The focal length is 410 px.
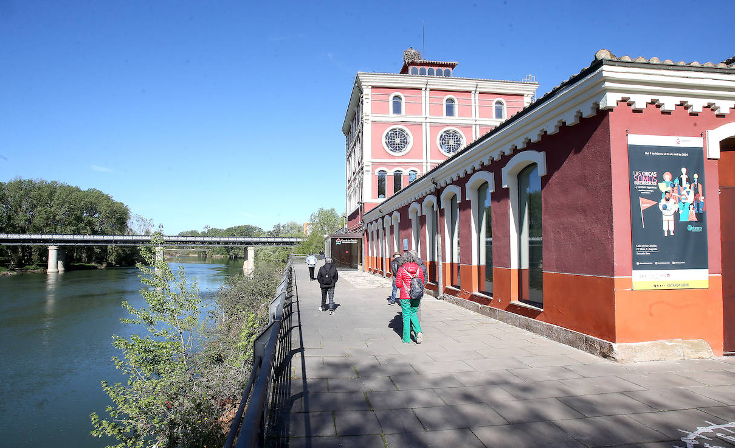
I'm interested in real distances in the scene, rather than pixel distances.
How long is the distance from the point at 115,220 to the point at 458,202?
236 feet

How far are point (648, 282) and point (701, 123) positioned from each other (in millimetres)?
2511

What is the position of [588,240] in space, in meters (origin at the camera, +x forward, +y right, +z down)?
(6.20, 3.31, 0.24)

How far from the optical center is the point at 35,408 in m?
11.5

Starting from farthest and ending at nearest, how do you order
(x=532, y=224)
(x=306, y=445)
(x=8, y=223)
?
(x=8, y=223) > (x=532, y=224) > (x=306, y=445)

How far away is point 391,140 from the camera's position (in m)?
32.7

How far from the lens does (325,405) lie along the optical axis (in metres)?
4.12

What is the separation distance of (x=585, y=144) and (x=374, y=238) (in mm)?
19597

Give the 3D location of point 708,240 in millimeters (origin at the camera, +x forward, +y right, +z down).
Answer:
(5961, 4869, 240)

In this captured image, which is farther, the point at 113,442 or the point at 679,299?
the point at 113,442

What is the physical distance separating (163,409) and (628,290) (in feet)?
28.0

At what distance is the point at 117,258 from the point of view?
69.3 m

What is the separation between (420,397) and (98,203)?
244 feet

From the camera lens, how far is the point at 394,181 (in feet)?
107

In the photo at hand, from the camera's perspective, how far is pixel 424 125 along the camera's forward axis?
109 ft

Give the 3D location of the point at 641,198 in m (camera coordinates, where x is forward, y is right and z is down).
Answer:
(5.86, 3.85, -0.35)

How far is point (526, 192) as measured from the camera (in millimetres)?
8275

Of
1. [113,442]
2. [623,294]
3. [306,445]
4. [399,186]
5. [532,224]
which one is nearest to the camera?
[306,445]

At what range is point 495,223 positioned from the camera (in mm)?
9227

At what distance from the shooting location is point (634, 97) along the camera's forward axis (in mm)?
5915

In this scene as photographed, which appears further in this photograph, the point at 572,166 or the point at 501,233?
the point at 501,233

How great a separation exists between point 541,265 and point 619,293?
212cm
